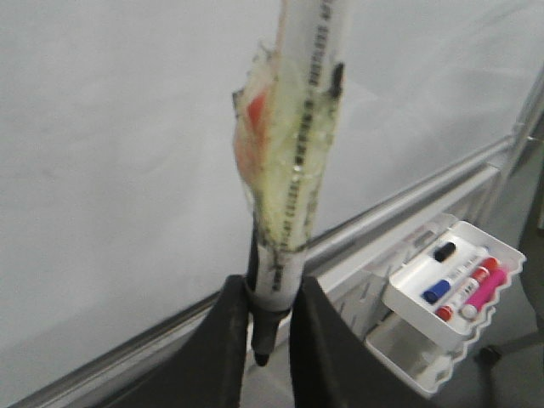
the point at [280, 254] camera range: 100mm
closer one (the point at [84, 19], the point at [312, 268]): The point at [84, 19]
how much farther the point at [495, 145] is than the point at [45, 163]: 365mm
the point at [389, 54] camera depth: 211mm
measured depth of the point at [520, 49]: 373mm
